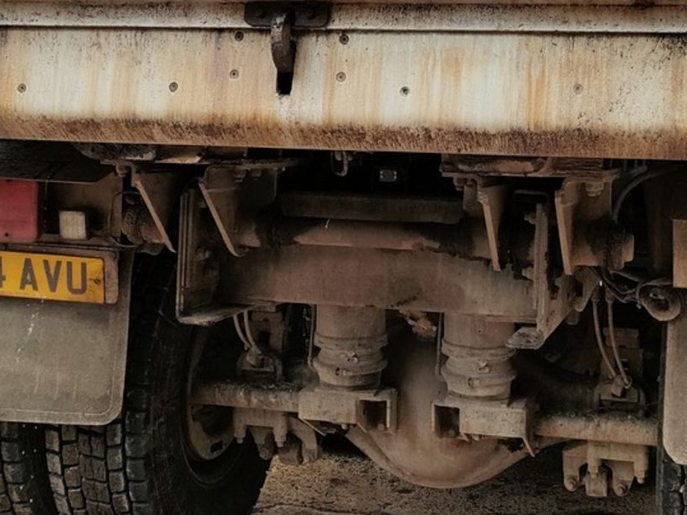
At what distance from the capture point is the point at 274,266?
283 centimetres

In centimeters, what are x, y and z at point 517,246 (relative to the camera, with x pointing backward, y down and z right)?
(-251, -3, 42)

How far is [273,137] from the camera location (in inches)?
79.4

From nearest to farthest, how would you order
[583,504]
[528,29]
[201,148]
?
1. [528,29]
2. [201,148]
3. [583,504]

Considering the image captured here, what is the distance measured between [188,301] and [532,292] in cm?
87

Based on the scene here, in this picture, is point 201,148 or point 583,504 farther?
point 583,504

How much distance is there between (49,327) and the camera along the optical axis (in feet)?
9.34

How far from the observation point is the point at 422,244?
2576 mm

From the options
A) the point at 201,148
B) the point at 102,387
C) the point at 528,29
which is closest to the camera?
the point at 528,29

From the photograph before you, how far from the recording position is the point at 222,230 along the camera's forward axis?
8.64 feet

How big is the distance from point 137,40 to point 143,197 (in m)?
0.56

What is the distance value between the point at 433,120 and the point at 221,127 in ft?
1.38

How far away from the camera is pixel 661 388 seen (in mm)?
2593

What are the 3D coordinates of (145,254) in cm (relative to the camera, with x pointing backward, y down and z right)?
(-291, -2, -53)

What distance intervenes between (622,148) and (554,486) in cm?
261

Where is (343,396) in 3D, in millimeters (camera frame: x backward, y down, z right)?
(-2893, 365, 5)

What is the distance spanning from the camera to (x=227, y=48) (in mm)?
2028

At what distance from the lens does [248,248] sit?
9.09 feet

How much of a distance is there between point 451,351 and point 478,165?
759 mm

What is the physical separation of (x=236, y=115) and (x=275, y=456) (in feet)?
5.35

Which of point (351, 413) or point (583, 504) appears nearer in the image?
point (351, 413)

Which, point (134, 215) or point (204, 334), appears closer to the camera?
point (134, 215)

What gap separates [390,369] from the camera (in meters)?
3.05
